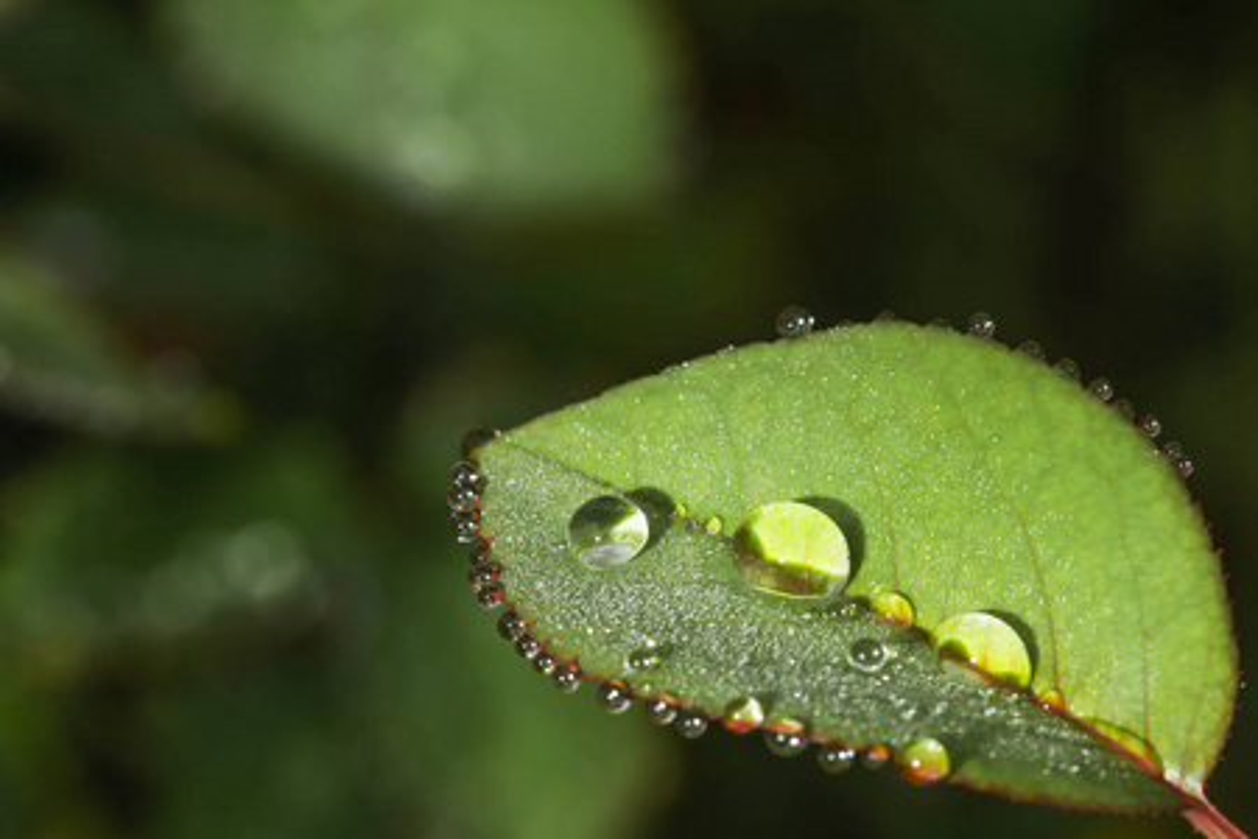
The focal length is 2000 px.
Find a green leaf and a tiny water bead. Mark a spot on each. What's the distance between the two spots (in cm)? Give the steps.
Green leaf: pixel (918, 535), depth ≈ 7.0 cm
Tiny water bead: pixel (792, 552), depth ≈ 7.0 cm
Offset across the image ≈ 0.4 cm
Depth offset = 7.0 − 7.0 = 0.0 cm
Distance = √(offset across the image² + depth offset²) = √(0.4² + 0.0²) = 0.4 cm
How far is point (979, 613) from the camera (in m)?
0.070
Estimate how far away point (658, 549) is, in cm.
7.2
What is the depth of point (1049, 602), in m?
0.069
